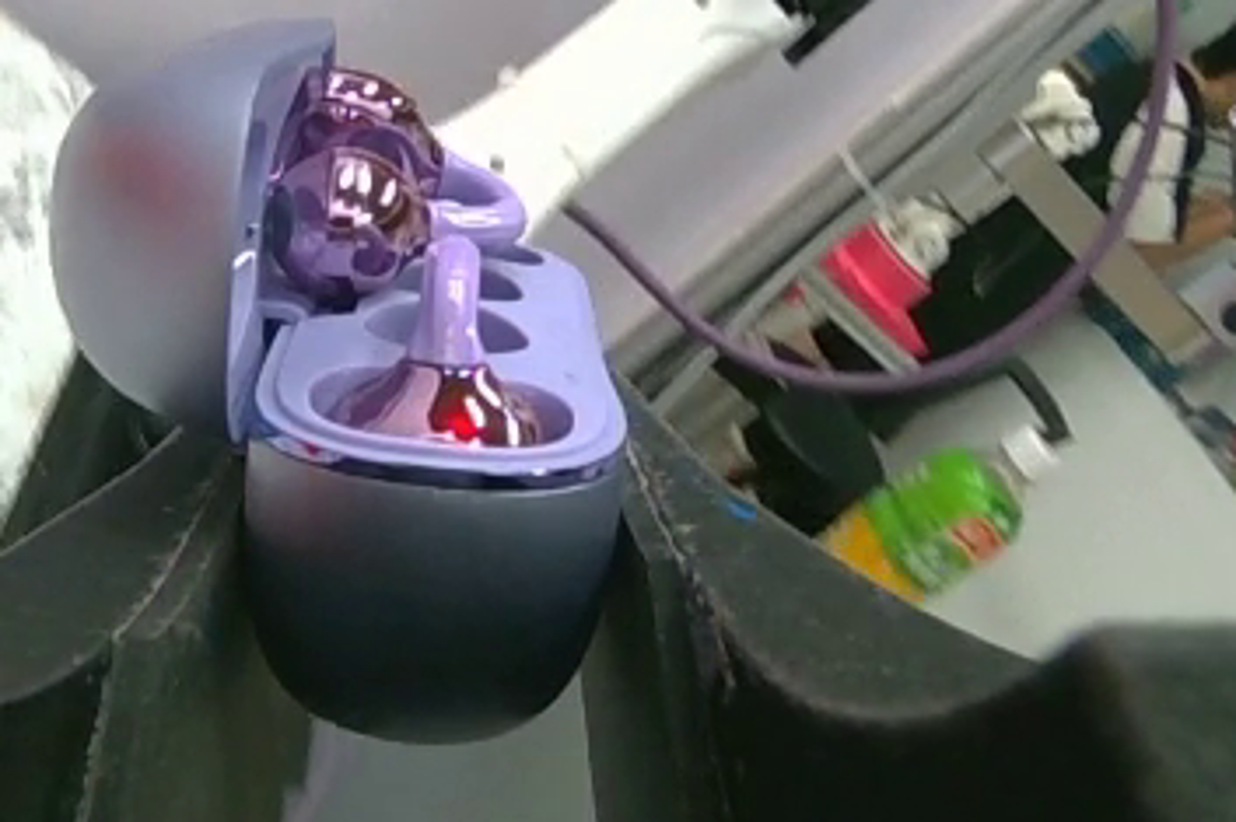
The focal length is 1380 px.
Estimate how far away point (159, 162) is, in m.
0.09
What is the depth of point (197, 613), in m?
0.09
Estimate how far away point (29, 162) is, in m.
0.63
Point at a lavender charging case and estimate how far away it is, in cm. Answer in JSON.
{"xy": [425, 578], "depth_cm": 8.8}
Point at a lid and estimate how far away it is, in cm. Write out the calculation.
Pixel: (169, 148)
Edges: (127, 393), (212, 36)
Apparent span = sqrt((212 - 127)**2 + (393 - 36)**2) = 367 px
Real span ~ 2.5 cm
Distance from the camera = focal length * real span / apparent span = 1380 * 2.5 / 367 = 9.4 cm
